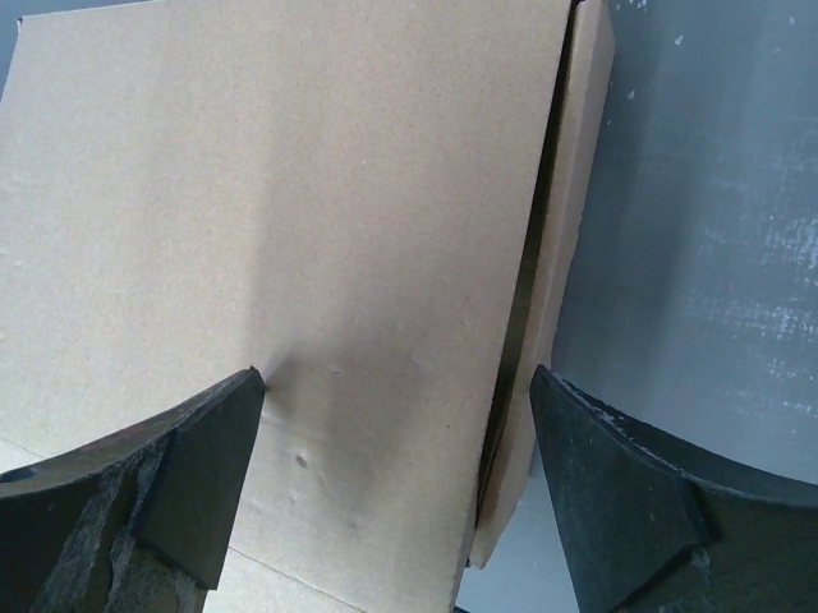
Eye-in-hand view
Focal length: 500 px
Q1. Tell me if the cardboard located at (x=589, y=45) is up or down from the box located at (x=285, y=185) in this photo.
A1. Up

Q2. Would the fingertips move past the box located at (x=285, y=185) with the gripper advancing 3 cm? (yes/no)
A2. No

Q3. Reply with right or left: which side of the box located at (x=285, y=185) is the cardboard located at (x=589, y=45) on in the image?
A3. Right

